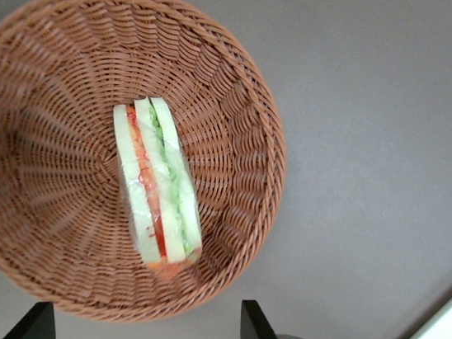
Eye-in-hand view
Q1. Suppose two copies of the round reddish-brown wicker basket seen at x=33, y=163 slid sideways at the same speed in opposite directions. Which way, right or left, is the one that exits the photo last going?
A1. Right

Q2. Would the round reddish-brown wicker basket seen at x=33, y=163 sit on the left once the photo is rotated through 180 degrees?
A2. No

